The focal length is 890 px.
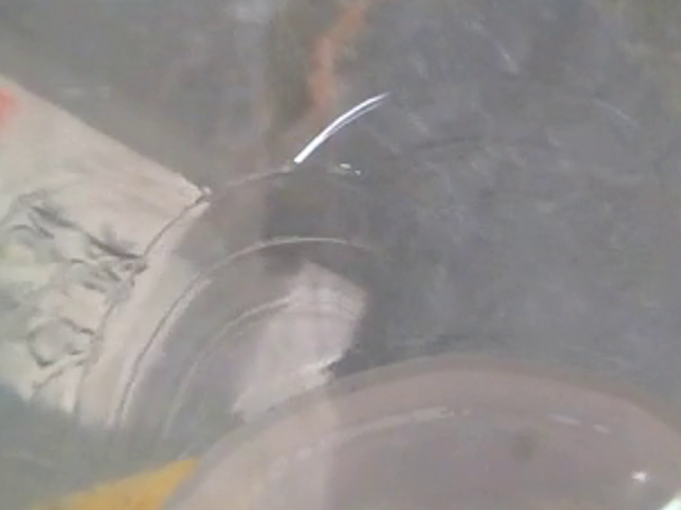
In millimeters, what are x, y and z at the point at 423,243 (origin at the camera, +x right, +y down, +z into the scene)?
(23, -3, 241)

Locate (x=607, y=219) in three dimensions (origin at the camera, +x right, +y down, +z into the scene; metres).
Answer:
(0.074, -0.010, 0.240)

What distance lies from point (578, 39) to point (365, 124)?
6.5 cm

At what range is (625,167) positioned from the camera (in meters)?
0.239

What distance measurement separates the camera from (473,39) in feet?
0.792

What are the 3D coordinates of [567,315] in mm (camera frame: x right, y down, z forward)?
(62, 17, 239)

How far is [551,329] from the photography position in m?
0.239

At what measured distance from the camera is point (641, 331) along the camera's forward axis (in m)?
0.239

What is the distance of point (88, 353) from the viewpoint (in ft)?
0.631

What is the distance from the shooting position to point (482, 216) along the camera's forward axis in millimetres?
241

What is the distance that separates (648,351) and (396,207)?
80mm

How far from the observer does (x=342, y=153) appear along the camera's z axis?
0.797 feet

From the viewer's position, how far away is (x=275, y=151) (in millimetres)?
243

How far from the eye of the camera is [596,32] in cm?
24.0
